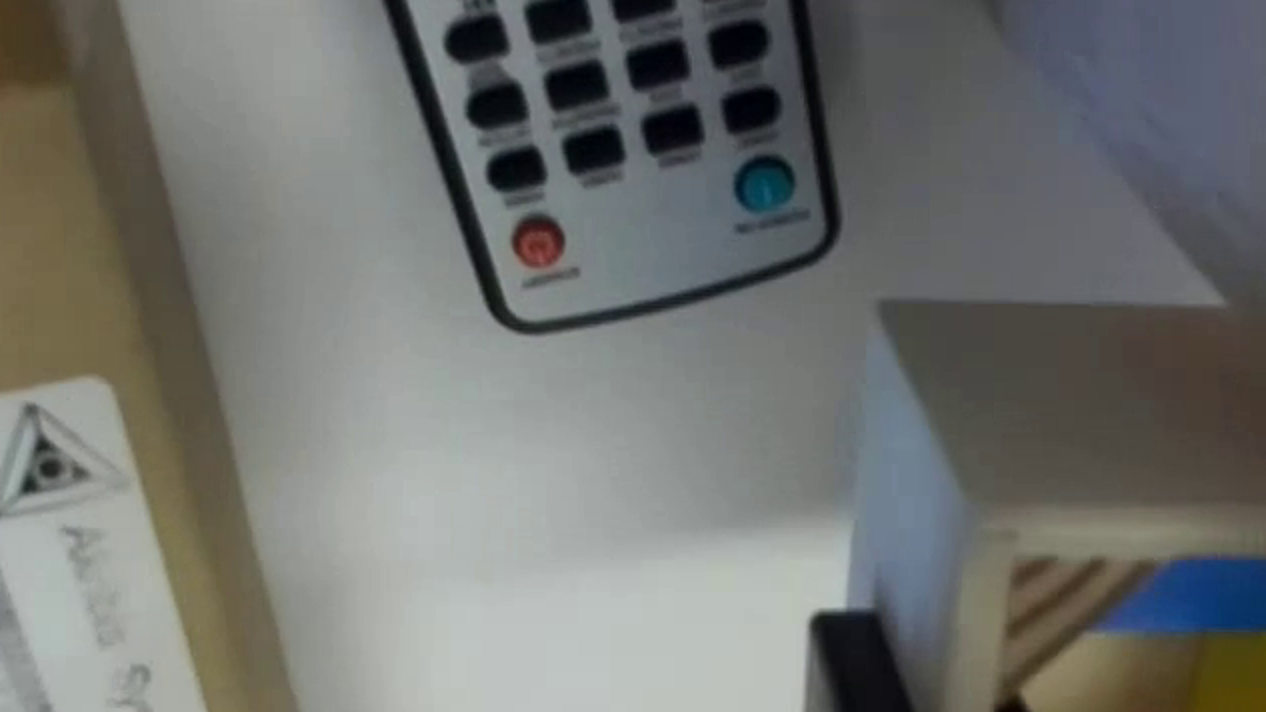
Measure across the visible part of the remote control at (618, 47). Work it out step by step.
Actual span ~ 5.3 cm
Endpoints: (412, 82), (807, 15)
Apparent span = sqrt((807 - 412)**2 + (82 - 15)**2) = 401 px
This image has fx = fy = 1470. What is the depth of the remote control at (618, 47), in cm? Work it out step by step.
Distance from the camera = focal length * actual span / apparent span = 1470 * 5.3 / 401 = 19.4 cm
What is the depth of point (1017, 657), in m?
0.141
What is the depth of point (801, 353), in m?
0.239
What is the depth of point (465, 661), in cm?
27.4
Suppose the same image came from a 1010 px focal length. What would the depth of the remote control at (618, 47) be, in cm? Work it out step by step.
Distance from the camera = focal length * actual span / apparent span = 1010 * 5.3 / 401 = 13.3 cm
